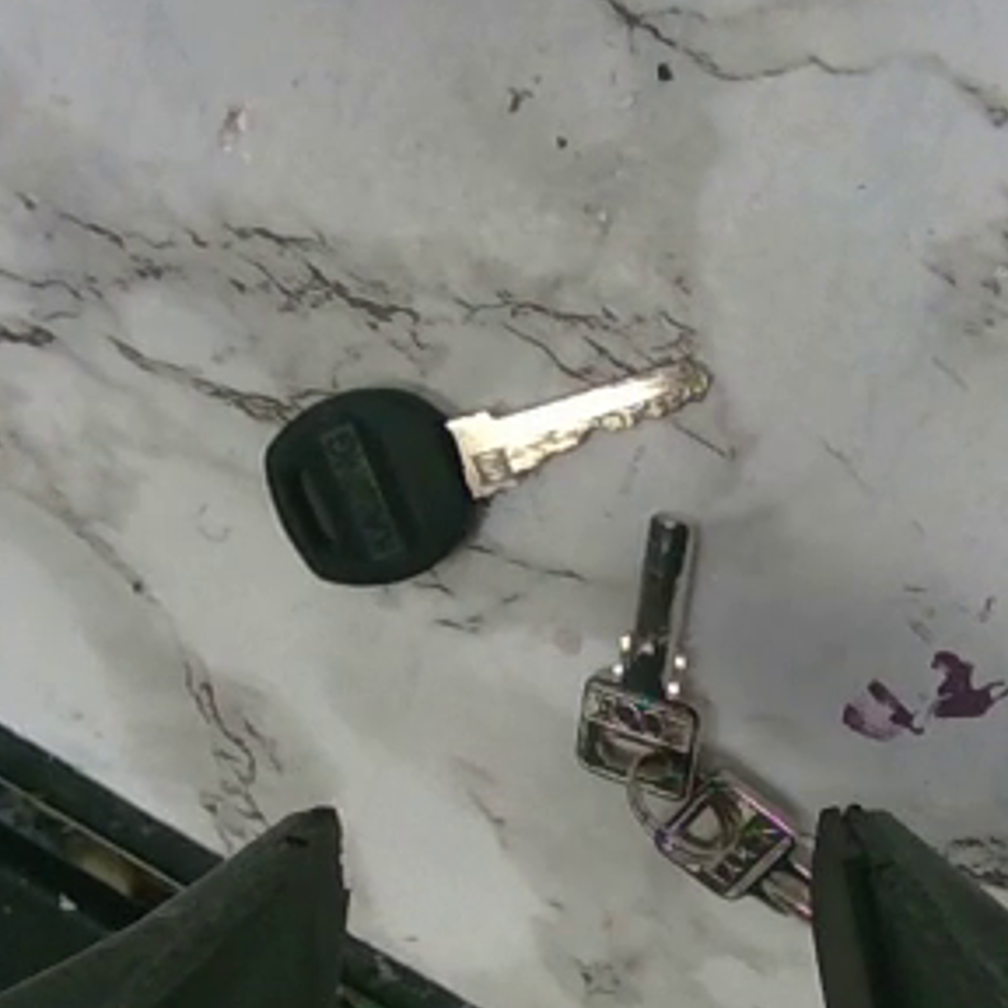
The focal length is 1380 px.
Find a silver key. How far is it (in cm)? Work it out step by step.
Position in the image: (502, 446)
Edges: (464, 460), (709, 378)
Apparent size = √((709 - 464)² + (460 - 378)²) = 258 px
Physical size ≈ 3.5 cm
Depth = focal length × physical size / apparent size = 1380 × 3.5 / 258 = 18.7 cm
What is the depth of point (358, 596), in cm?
20.2
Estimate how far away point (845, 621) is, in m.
0.182
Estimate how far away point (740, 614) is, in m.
0.186
